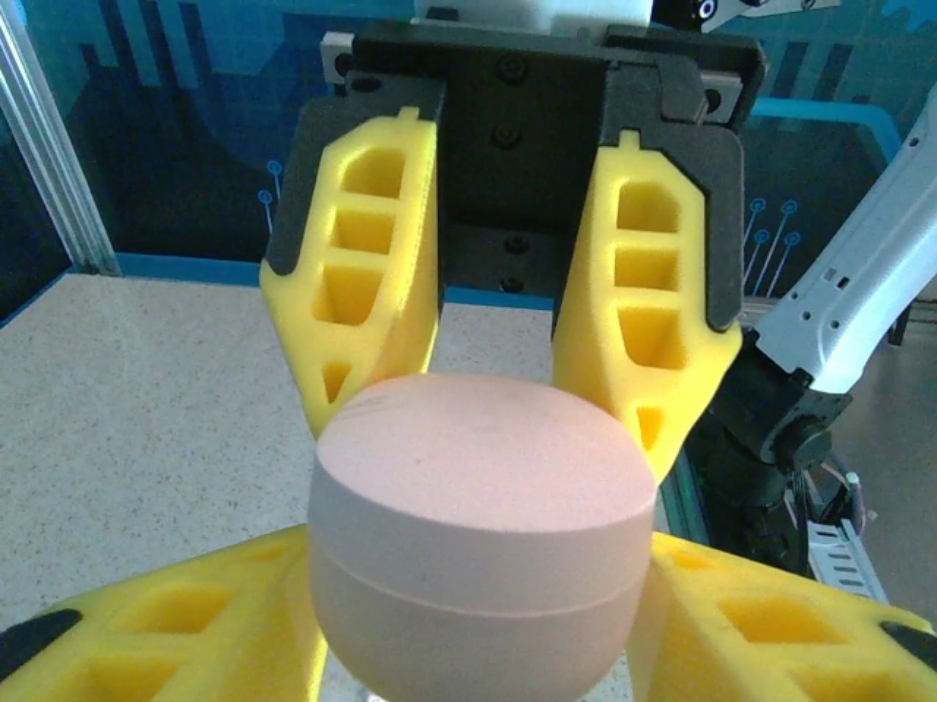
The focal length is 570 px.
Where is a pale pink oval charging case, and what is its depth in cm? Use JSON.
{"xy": [483, 503], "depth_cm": 5.5}
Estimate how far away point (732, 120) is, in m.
0.13
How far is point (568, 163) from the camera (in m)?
0.13
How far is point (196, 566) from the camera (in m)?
0.07
